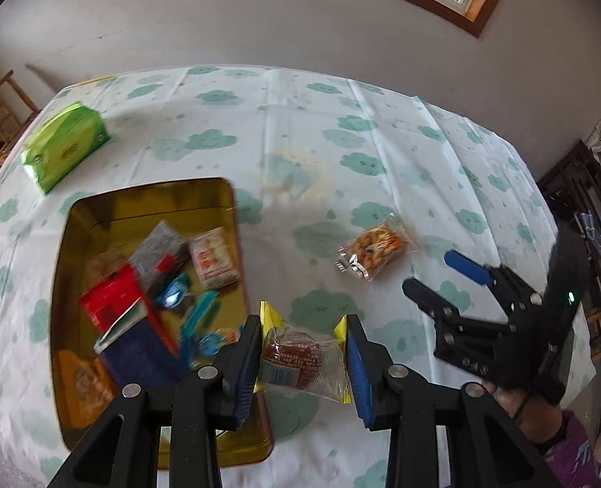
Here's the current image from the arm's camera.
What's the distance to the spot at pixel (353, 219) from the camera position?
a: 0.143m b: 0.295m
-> b
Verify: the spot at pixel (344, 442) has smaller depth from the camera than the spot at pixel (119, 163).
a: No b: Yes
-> b
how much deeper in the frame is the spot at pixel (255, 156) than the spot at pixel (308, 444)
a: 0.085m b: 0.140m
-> b
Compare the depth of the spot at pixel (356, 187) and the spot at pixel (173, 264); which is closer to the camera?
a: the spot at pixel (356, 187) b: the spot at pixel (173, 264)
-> b
